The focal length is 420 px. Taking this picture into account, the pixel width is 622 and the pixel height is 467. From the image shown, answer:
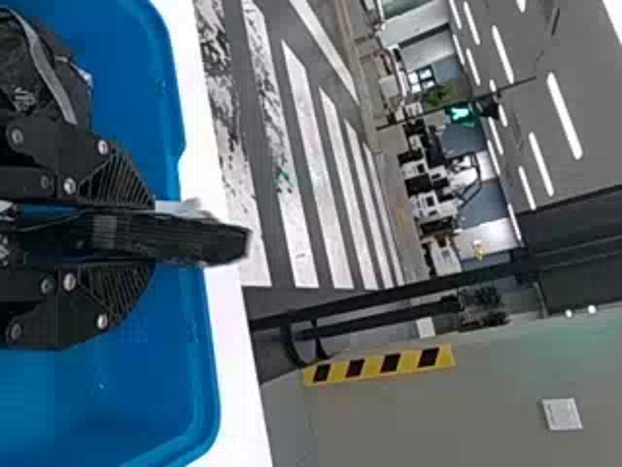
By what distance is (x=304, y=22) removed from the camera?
14.982ft

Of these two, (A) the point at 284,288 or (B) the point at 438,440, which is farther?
(A) the point at 284,288

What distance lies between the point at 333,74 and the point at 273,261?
368.3 cm

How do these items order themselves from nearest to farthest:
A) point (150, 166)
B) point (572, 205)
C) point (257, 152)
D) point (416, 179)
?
1. point (150, 166)
2. point (572, 205)
3. point (257, 152)
4. point (416, 179)

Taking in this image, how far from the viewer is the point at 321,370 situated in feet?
7.506

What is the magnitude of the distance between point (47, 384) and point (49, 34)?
21.3 centimetres

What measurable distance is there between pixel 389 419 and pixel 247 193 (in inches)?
53.84

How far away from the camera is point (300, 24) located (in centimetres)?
439.7

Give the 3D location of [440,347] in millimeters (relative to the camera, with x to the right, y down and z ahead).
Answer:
(628, 557, 2103)

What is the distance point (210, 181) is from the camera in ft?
1.544

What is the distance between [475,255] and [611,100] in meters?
4.489

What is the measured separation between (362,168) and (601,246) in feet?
14.311

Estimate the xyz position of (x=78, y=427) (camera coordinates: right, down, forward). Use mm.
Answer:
(-142, 119, 249)

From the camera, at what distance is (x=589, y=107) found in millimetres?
4775

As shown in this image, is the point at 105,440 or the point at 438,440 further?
the point at 438,440

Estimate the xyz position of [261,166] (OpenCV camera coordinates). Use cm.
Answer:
(-30.4, -40.7, 254.6)

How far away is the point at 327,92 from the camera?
4734 mm

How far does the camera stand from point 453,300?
209.1 centimetres

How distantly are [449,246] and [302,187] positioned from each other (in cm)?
560.9

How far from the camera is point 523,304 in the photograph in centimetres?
1015.8

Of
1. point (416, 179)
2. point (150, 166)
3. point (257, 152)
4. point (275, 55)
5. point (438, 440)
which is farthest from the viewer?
point (416, 179)

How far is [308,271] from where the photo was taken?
2.827 meters

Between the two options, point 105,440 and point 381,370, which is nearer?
point 105,440
